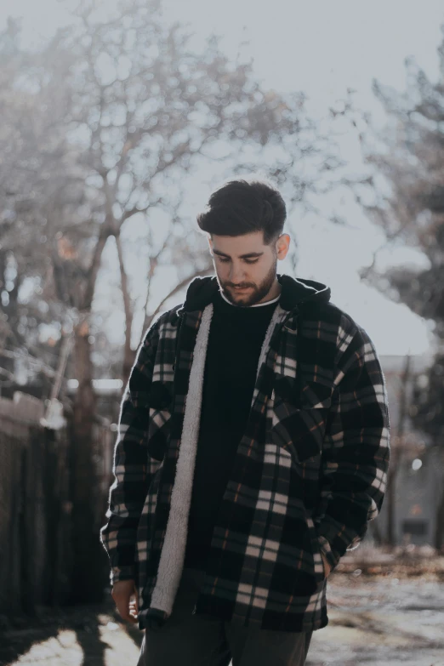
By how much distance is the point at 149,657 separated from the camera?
107 inches

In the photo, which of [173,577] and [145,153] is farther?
[145,153]

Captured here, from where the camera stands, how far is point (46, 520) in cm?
956

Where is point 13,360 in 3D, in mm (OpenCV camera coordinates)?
(-4866, 634, 22656)

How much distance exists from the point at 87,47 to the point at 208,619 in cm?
1120

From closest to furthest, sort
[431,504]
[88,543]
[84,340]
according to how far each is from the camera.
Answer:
[88,543]
[84,340]
[431,504]

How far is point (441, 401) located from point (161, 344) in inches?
983

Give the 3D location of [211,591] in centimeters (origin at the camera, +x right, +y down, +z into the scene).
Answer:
(-3, 70, 263)

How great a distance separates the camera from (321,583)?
2.73m

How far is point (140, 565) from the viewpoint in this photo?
281 centimetres

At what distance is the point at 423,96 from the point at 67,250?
11314 mm

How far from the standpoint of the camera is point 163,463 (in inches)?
111

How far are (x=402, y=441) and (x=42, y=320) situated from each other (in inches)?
490

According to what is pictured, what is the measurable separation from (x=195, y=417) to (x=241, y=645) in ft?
2.11

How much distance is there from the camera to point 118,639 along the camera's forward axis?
291 inches

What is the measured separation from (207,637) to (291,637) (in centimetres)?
24

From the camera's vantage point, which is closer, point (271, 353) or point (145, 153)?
point (271, 353)

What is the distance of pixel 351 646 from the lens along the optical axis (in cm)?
719

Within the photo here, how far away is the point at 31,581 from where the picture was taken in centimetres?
853

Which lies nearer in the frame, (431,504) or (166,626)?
(166,626)

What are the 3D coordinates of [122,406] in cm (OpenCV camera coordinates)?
(-32, 23, 306)

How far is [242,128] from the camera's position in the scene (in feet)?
43.6

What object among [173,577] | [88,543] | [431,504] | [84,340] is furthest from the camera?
[431,504]
